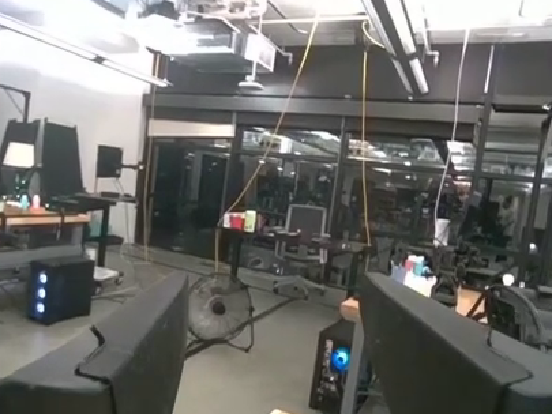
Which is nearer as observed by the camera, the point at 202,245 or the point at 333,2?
the point at 333,2

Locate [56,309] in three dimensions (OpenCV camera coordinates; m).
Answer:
(-1.748, 0.819, 3.378)

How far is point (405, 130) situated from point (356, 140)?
52.2 centimetres

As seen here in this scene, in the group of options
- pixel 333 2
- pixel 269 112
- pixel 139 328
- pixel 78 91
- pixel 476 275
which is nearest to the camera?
pixel 139 328

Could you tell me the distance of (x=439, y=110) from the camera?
4.730m

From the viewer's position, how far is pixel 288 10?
433.5 centimetres

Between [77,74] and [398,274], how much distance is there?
4016 mm

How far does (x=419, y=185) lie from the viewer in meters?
4.790

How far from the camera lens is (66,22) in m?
4.171

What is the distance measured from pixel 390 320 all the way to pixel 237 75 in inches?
216.57

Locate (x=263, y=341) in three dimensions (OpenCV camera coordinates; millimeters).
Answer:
(-110, 1135, 3729)

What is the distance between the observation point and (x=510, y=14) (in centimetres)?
393.7

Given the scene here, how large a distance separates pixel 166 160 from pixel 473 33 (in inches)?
144.04

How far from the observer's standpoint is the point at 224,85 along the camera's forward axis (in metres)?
5.375

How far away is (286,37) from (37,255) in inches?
135.34

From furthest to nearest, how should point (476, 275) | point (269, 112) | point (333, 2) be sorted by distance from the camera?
1. point (269, 112)
2. point (333, 2)
3. point (476, 275)

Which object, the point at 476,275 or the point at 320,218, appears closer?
the point at 476,275

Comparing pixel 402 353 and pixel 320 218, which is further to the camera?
pixel 320 218

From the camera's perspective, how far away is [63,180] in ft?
12.128

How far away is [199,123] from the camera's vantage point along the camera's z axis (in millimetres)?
5452

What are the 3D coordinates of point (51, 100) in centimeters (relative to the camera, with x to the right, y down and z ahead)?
(-236.3, -112.5, 446.4)

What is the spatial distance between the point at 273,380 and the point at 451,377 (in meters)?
3.162

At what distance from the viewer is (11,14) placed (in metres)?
3.819
